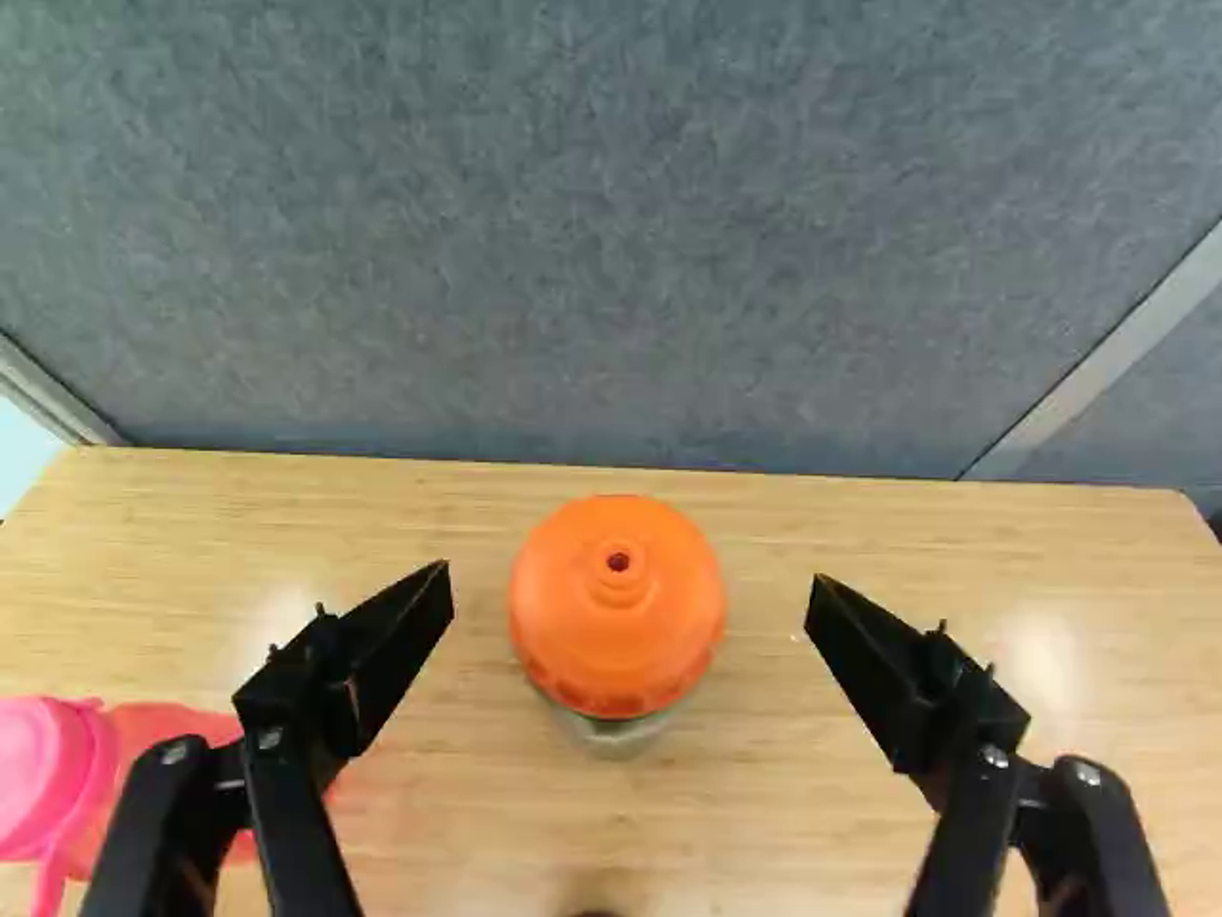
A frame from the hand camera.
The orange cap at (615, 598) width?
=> 6.7 centimeters
